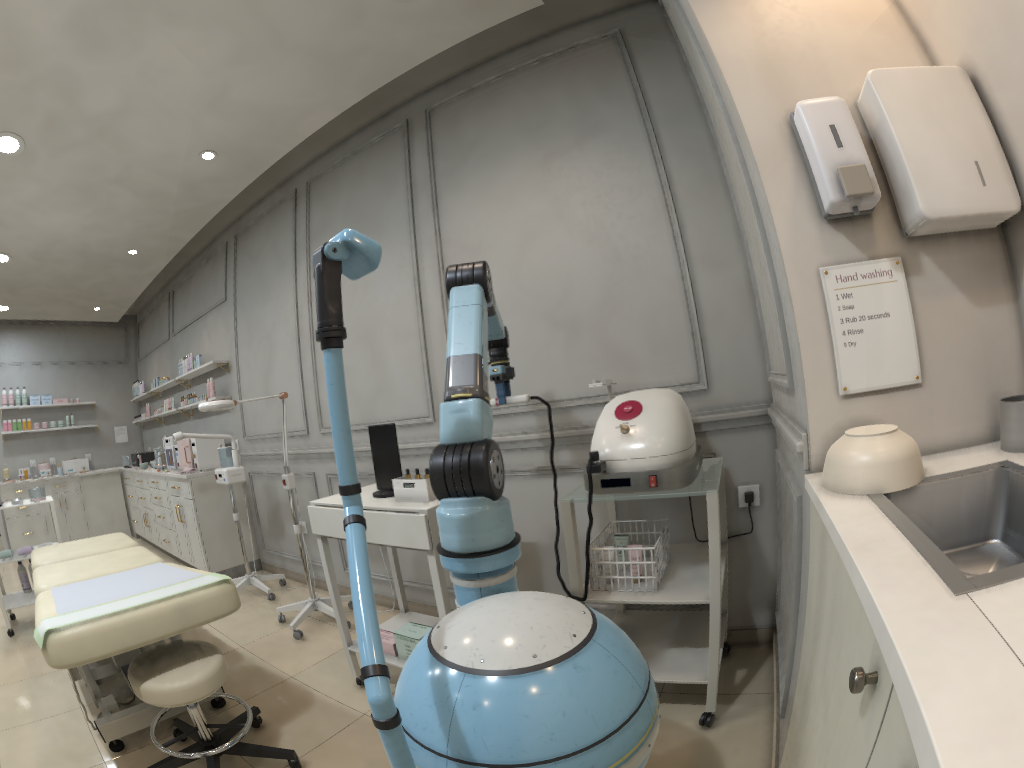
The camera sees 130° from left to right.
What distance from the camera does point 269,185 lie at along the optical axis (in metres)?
2.79

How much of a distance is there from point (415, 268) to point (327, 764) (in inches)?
85.78

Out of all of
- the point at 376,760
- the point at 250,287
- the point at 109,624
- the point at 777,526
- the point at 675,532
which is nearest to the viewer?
the point at 109,624

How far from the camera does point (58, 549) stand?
1.49 meters

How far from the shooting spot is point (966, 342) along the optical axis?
0.56 metres

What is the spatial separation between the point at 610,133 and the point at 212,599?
2.26 meters

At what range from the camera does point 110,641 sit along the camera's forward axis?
2.328 feet

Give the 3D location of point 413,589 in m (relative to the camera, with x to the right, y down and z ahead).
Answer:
(-0.548, 1.143, 2.294)

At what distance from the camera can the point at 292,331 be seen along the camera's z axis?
2719 mm

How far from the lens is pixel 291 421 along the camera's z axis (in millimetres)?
2752

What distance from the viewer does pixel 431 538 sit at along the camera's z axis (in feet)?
4.21

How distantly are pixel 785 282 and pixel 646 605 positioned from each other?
4.806ft

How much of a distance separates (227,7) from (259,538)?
349.2cm

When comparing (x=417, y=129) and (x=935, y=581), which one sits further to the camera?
(x=417, y=129)

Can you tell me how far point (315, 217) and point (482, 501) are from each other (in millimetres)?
2478

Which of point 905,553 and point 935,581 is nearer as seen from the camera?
point 935,581

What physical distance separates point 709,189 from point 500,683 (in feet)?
5.65

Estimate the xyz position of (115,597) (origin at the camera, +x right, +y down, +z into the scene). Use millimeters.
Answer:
(-1241, 668, 909)

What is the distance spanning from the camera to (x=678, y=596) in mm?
1161

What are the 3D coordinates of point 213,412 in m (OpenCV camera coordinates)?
(-2.629, 0.251, 3.372)

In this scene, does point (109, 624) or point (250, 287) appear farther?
point (250, 287)

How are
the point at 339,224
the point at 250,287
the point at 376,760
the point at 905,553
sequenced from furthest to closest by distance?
the point at 250,287, the point at 339,224, the point at 376,760, the point at 905,553

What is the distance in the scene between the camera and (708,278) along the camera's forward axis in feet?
5.09
